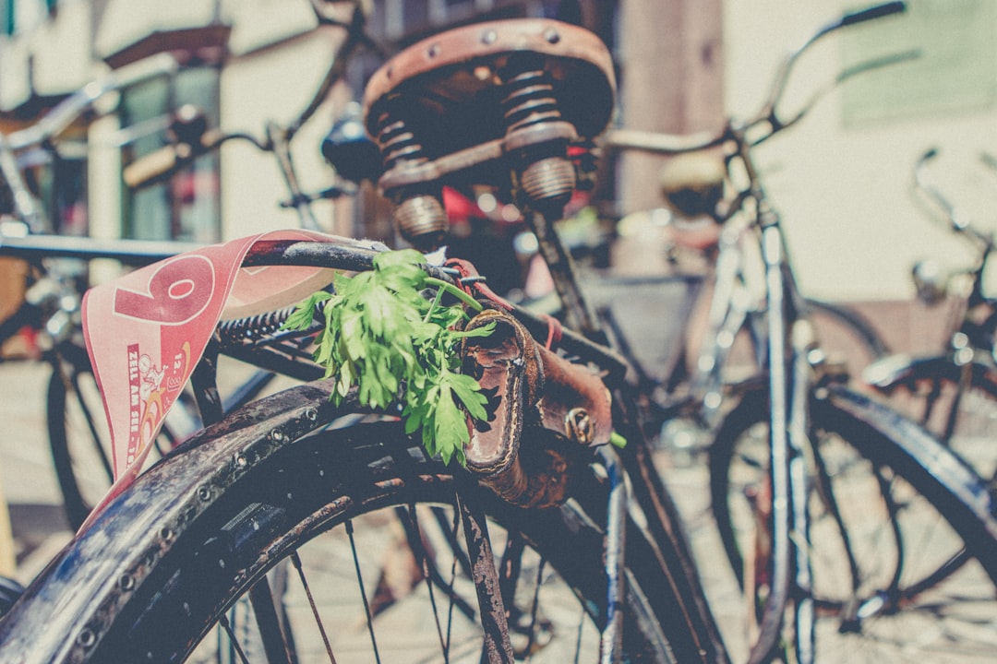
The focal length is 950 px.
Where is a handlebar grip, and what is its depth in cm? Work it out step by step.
Position in the image: (167, 160)
Endpoints: (125, 180), (222, 136)
Apparent size = sqrt((222 - 125)^2 + (180 - 136)^2) = 107 px
Real size ≈ 11.0 cm
Depth = focal length * real size / apparent size = 950 * 11.0 / 107 = 97.7 cm
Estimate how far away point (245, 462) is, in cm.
49.6
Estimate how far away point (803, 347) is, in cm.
83.0
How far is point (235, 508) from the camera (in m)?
0.496
